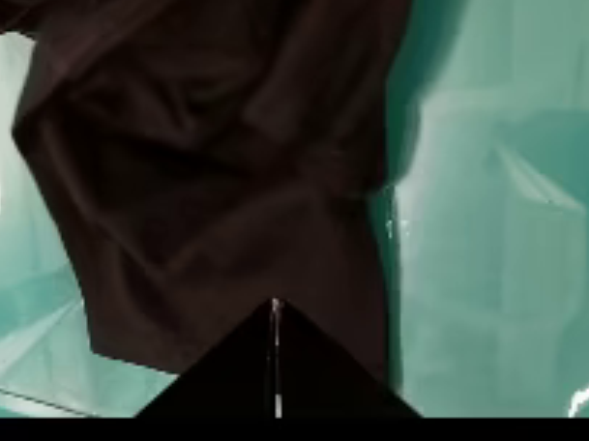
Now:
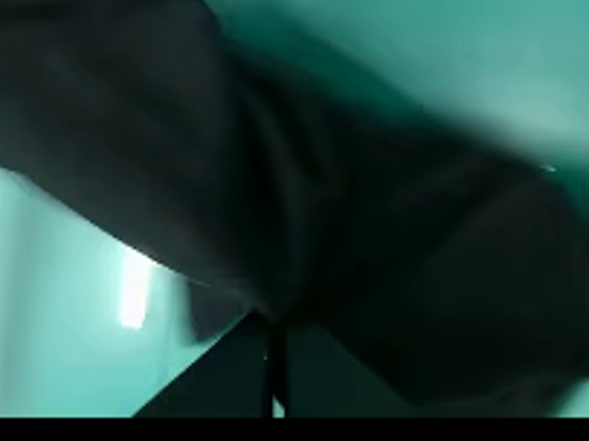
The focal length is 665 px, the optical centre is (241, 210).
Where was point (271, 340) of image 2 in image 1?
on the gripper
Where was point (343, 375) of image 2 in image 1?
on the gripper
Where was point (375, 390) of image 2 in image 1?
on the gripper
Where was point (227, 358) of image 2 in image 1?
on the gripper
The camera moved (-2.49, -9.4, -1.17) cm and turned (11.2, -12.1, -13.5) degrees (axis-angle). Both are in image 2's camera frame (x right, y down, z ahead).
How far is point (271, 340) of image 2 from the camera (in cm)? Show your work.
In image 1: it moves with the camera, so can't triangulate
Depth ≈ 14.8 cm
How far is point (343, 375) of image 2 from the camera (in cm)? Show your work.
In image 1: it moves with the camera, so can't triangulate
Depth ≈ 12.1 cm
